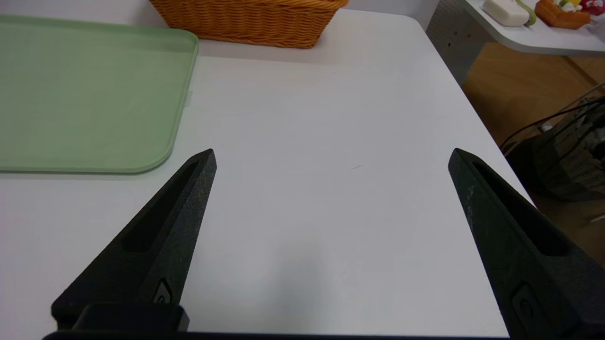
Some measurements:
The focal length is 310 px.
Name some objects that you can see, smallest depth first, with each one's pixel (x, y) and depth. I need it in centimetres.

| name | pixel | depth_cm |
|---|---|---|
| green tray | [75, 96] | 35.0 |
| brown wicker basket | [296, 23] | 43.8 |

